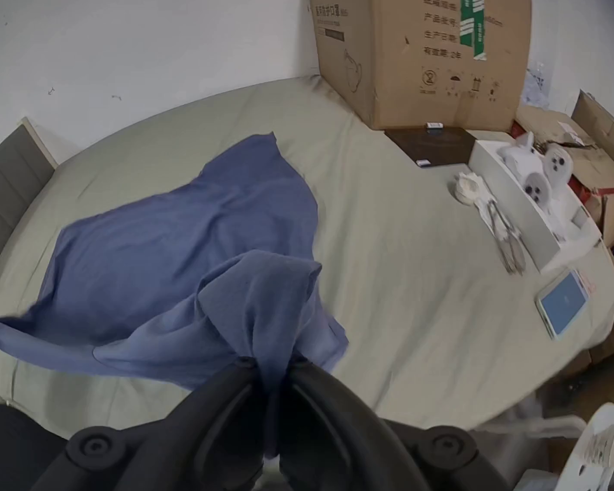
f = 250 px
Query: Would pixel (x=358, y=316) be more than 40 cm from the camera in this shot?
A. Yes
B. No
Result: B
Query: For pixel (x=435, y=129) and pixel (x=85, y=260), whose distance to the camera is larger?
A. pixel (x=85, y=260)
B. pixel (x=435, y=129)
Result: B
Query: Is it pixel (x=455, y=363) or pixel (x=172, y=125) that's farther from the camera?
A. pixel (x=172, y=125)
B. pixel (x=455, y=363)
Result: A
Query: Along the viewing direction, how far away is pixel (x=289, y=42)?
A. 115.9 cm
B. 79.4 cm
C. 37.3 cm
D. 54.4 cm
Result: B
